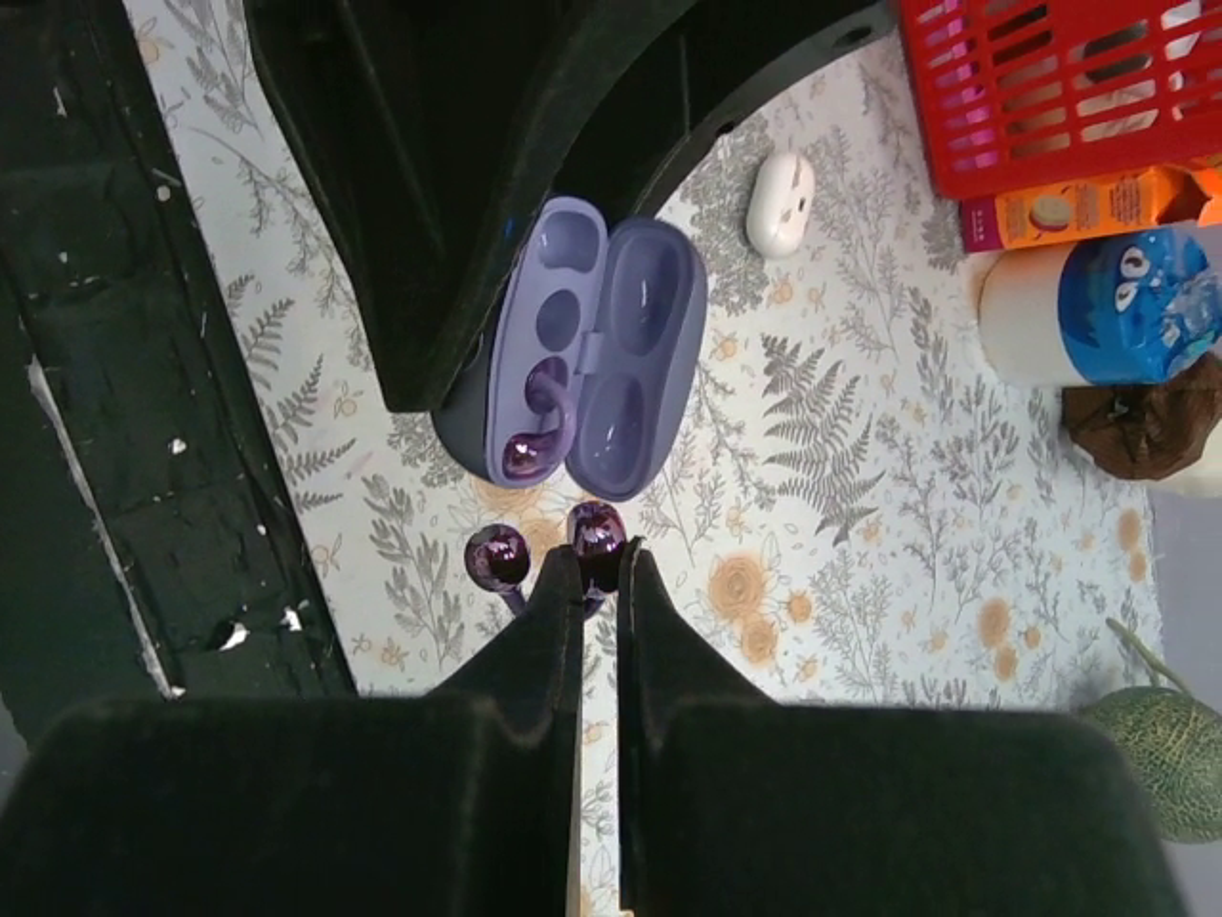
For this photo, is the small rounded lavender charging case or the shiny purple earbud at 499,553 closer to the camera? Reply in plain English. The shiny purple earbud is nearer.
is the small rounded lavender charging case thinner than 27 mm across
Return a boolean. false
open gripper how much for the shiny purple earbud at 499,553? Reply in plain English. Somewhere near 12 mm.
